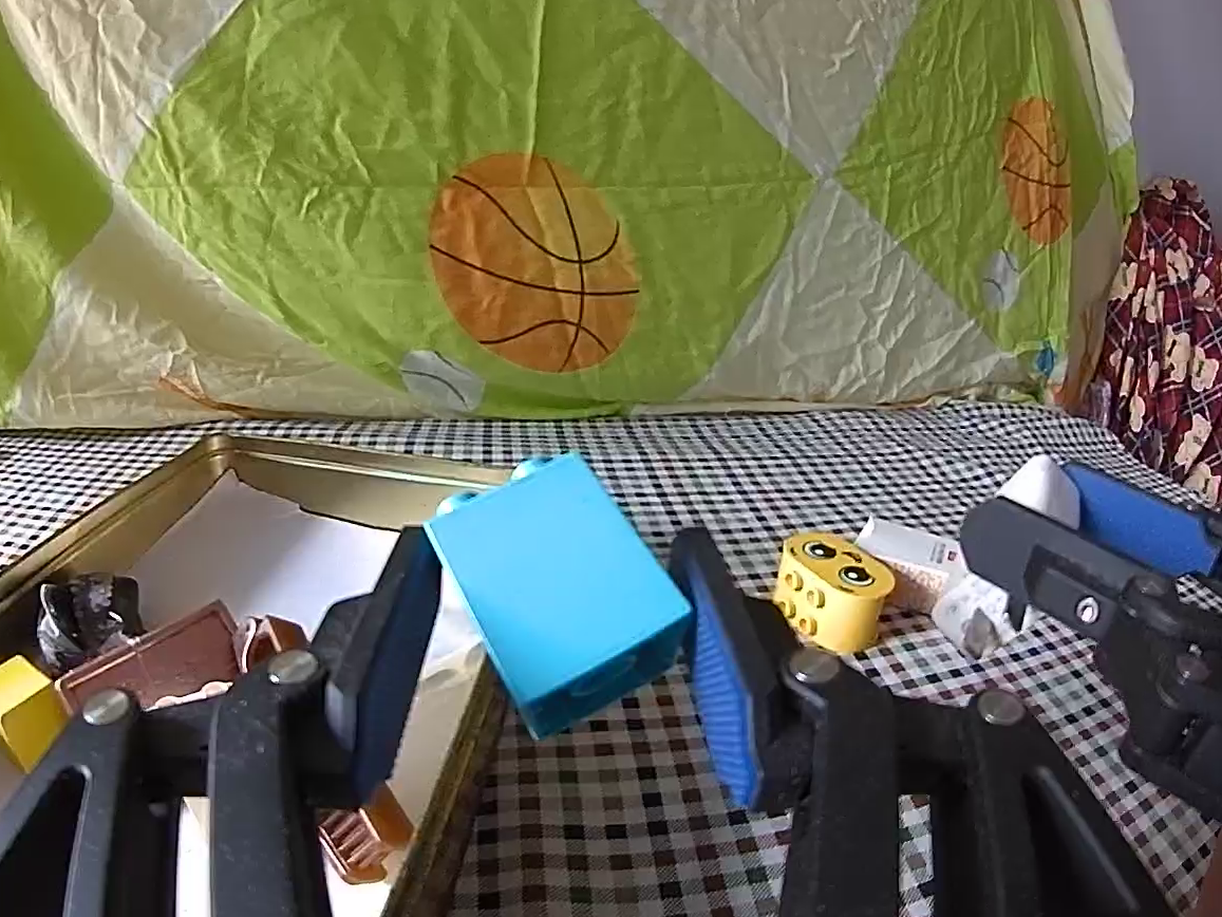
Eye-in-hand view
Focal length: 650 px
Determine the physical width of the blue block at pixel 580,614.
approximately 1.2 in
